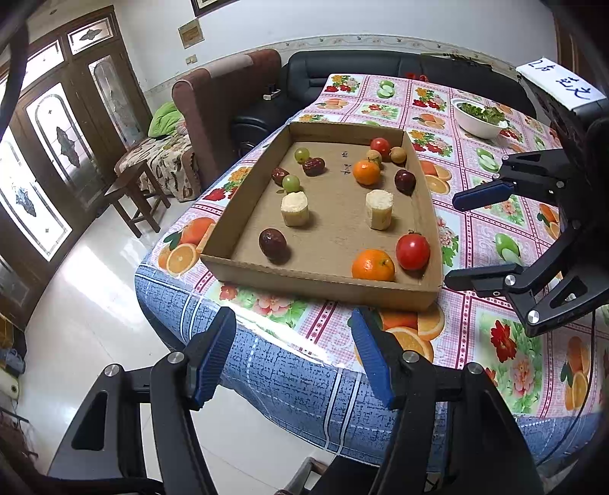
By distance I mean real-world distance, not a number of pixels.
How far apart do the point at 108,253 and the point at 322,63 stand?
7.580 feet

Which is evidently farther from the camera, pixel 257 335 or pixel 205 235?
pixel 205 235

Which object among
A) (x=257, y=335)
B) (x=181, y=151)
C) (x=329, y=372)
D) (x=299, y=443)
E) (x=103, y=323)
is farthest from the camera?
(x=181, y=151)

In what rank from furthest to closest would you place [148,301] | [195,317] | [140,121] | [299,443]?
1. [140,121]
2. [299,443]
3. [148,301]
4. [195,317]

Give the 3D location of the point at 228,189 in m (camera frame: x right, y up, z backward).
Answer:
(-0.093, 0.088, -0.325)

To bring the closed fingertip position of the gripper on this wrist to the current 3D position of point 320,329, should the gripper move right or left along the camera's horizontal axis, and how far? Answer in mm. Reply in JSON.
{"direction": "right", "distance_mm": 22}

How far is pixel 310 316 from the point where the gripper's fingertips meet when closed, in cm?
6.3

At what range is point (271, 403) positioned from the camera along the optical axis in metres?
0.171

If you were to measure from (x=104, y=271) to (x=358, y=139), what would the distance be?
205.5 cm

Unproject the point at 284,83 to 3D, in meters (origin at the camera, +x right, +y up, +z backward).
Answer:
(-0.066, 1.267, -1.463)

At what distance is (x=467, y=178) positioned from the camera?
0.279 meters

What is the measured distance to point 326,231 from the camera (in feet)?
0.798

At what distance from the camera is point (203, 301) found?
0.696ft

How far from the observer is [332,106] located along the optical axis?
49.4 cm

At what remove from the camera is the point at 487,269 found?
10.4cm

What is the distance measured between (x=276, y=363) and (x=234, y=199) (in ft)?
0.566

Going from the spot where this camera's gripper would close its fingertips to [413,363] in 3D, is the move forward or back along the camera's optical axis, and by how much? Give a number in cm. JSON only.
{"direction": "back", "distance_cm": 6.1}

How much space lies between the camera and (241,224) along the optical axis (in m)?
0.263

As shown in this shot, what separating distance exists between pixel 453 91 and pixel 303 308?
70.3cm

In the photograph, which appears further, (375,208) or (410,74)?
(410,74)

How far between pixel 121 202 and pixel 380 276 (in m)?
2.753

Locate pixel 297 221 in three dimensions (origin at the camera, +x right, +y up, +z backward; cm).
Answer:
(0.5, 2.9, -24.4)

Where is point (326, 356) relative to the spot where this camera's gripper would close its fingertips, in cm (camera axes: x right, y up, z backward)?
(2.5, -4.6, -3.2)

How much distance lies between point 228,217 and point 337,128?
0.820 feet

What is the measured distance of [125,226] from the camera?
1796 millimetres

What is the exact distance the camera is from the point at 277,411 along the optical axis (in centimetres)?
17.4

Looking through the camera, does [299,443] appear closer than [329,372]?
No
